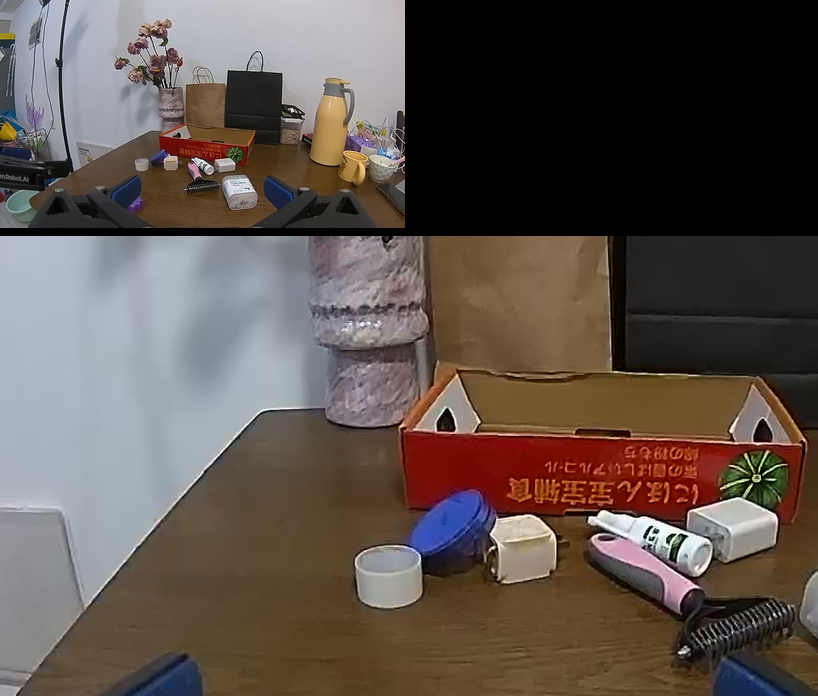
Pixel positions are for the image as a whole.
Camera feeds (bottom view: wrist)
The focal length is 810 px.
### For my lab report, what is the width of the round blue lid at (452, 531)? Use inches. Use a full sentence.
To grasp the round blue lid at (452, 531), the gripper must open about 2.3 in.

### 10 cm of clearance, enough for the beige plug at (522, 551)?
yes

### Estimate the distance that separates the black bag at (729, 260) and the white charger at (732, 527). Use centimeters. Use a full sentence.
A string stretched from the black bag at (729, 260) to the white charger at (732, 527) would measure 37.6 cm.

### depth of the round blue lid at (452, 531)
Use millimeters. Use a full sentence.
Looking through the camera, the round blue lid at (452, 531) is about 536 mm away.

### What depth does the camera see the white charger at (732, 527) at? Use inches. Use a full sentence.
In camera coordinates, the white charger at (732, 527) has a depth of 21.4 in.

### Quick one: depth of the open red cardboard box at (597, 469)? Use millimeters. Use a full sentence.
The distance between the lens and the open red cardboard box at (597, 469) is 618 mm.

